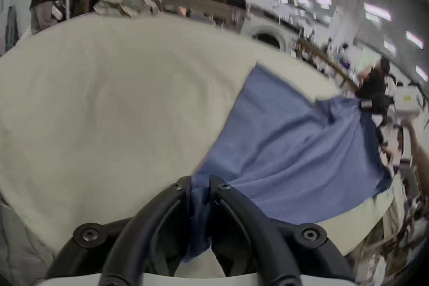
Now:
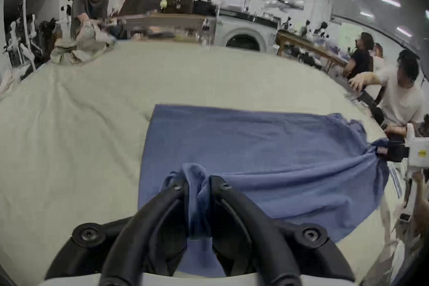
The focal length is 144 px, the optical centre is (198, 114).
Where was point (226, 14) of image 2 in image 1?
[256, 10]
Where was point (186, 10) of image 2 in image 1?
[221, 0]
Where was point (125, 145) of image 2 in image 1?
[184, 57]
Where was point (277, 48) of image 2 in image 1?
[295, 52]
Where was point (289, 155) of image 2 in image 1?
[295, 97]
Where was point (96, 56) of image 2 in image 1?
[141, 16]
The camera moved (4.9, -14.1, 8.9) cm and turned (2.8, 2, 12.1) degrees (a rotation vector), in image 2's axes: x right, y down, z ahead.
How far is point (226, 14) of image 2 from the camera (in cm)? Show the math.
Same point in image 1: (256, 10)
Lens distortion: too large to triangulate
Estimated depth ~ 100.3 cm
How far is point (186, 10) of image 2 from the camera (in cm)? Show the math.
Same point in image 1: (221, 0)
Lens distortion: too large to triangulate
Estimated depth ~ 97.4 cm
